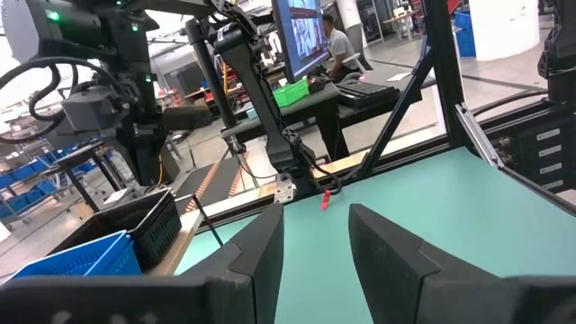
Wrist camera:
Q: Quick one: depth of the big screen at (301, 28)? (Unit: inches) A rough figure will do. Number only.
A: 37
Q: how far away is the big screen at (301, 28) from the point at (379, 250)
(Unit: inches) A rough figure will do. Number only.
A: 39
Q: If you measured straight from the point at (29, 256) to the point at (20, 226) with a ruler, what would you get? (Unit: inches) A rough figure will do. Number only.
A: 66
